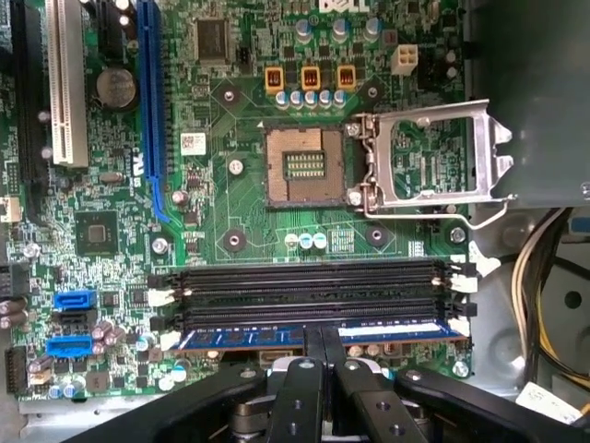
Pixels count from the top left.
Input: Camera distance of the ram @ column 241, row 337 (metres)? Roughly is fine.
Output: 0.18
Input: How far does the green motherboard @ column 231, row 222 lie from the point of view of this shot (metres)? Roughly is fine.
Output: 0.19
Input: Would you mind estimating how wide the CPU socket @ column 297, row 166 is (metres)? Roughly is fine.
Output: 0.04
